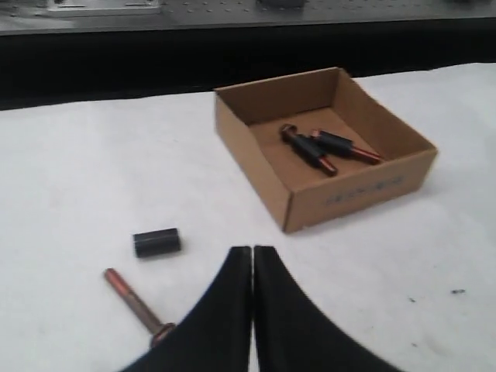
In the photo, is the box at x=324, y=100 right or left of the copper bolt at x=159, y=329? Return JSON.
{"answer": "right"}

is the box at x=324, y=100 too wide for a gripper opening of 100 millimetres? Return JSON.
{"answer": true}

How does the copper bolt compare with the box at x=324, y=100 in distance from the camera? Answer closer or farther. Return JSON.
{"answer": "closer"}

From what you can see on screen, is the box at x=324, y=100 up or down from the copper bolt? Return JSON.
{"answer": "up"}

